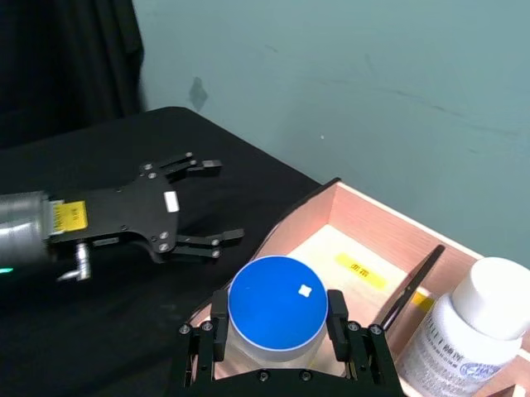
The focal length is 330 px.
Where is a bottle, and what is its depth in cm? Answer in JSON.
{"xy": [468, 337], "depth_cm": 16.8}
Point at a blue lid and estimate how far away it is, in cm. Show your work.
Location: (277, 295)
Edge pixels: (228, 302), (326, 302)
Size in the image = 326 − 228 = 98 px
Physical size ≈ 4.6 cm
Distance from the camera = focal length × physical size ÷ size in the image = 330 × 4.6 ÷ 98 = 15.5 cm
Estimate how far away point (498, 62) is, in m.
0.321
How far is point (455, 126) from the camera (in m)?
0.373
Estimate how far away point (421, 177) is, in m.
0.428
